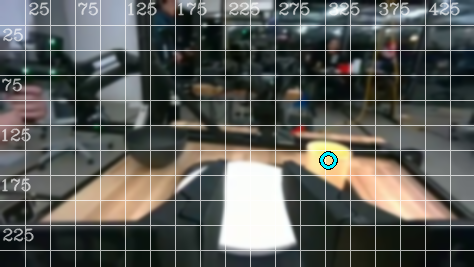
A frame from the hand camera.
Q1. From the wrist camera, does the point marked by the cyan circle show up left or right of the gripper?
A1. Right, as far as I can tell.

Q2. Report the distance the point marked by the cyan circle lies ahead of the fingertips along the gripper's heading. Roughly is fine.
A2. Approx. 33 centimeters.

